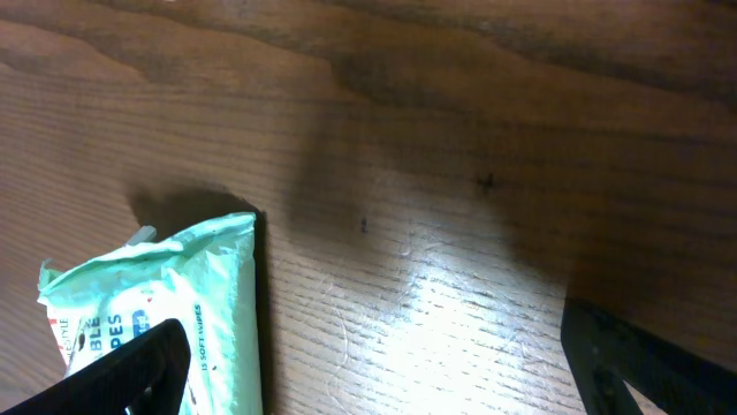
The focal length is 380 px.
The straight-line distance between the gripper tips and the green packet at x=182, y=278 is 6.1 cm.
